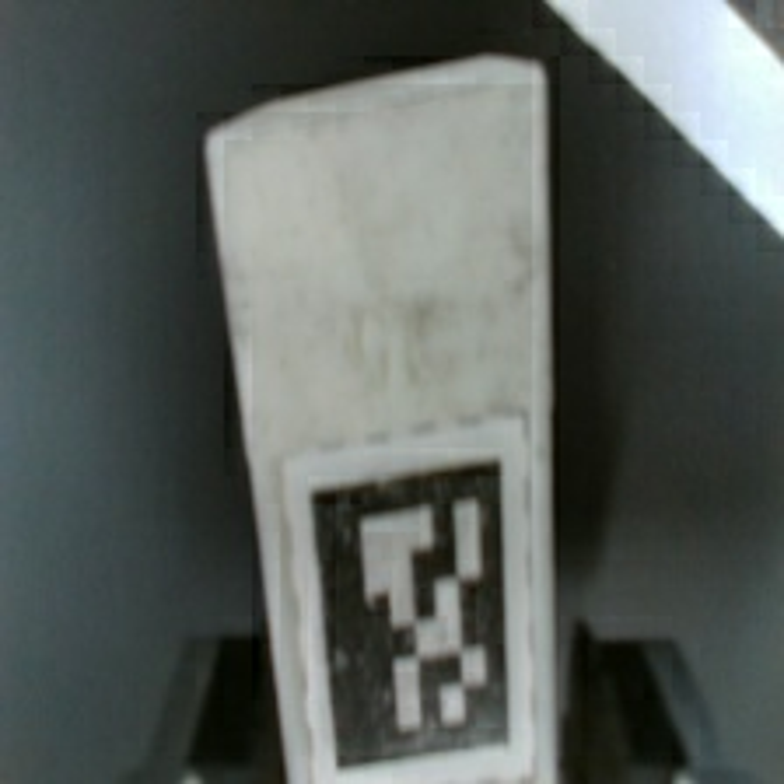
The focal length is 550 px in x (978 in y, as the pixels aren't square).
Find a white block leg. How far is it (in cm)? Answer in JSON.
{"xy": [386, 316], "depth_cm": 5.9}
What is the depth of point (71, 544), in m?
0.09
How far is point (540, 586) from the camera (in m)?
0.07
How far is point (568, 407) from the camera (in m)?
0.09
